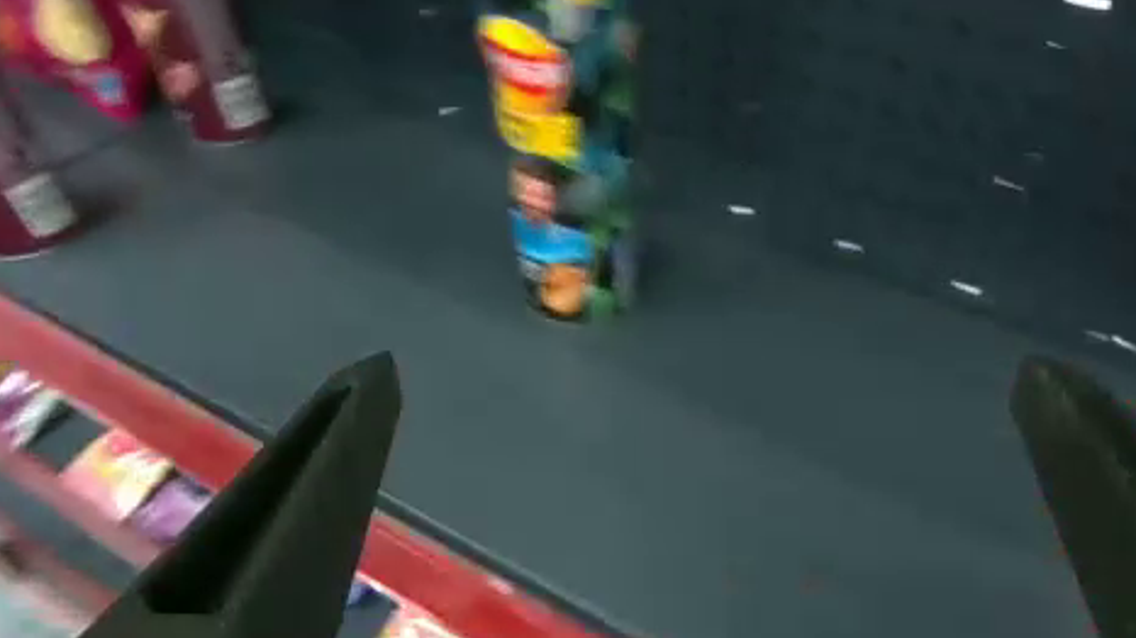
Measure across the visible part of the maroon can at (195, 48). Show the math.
Real size ≈ 5.9 cm
Endpoints: (154, 64), (236, 34)
Size in the image = √((236 - 154)² + (64 - 34)²) = 87 px
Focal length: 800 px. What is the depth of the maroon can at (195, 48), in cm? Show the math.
Distance = focal length · real size / size in the image = 800 · 5.9 / 87 = 54.3 cm
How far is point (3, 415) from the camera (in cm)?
92.4
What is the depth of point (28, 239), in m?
0.494
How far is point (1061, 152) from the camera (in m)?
0.411
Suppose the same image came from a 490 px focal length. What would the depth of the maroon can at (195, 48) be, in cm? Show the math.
Distance = focal length · real size / size in the image = 490 · 5.9 / 87 = 33.2 cm
